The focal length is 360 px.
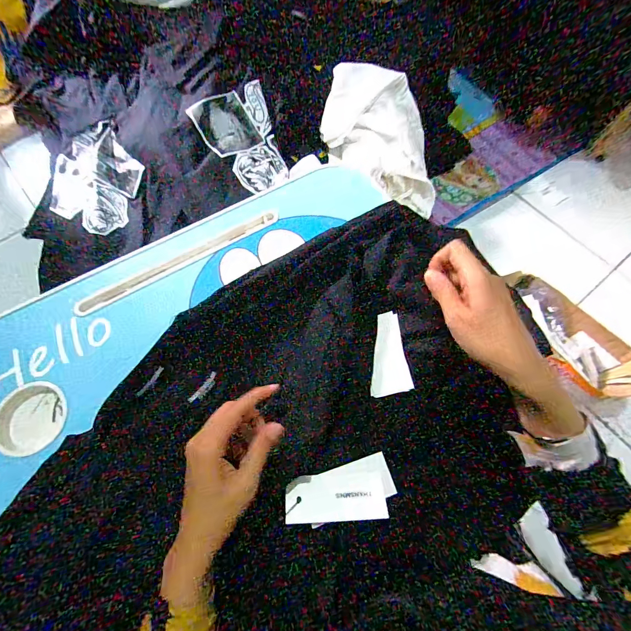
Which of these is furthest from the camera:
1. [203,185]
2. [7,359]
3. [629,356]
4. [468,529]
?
[203,185]

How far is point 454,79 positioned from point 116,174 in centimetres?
88.7

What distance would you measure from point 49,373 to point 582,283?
3.224 feet

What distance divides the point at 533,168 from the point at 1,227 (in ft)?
4.111

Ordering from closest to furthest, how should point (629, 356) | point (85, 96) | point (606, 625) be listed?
point (606, 625)
point (629, 356)
point (85, 96)

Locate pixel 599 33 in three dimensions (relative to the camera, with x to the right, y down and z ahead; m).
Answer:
(0.590, -0.585, 0.744)

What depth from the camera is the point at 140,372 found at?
15.14 inches

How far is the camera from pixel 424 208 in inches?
29.69

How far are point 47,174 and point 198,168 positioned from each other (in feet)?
1.340

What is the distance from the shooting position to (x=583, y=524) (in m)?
0.294

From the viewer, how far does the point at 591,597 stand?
10.61 inches

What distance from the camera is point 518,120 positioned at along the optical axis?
2.879 ft

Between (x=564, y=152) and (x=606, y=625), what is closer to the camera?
(x=606, y=625)

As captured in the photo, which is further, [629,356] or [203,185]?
[203,185]

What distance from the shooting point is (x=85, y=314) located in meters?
0.440

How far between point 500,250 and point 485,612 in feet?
2.593

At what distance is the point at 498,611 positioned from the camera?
29.4cm

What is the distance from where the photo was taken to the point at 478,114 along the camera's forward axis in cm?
93.8

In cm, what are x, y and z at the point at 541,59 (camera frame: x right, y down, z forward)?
(51.7, -58.6, 82.2)

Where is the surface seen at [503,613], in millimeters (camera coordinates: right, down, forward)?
(153, 242, 292)

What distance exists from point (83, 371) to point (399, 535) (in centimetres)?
38.7

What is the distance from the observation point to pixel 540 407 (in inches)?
11.13

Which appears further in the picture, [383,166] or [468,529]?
[383,166]
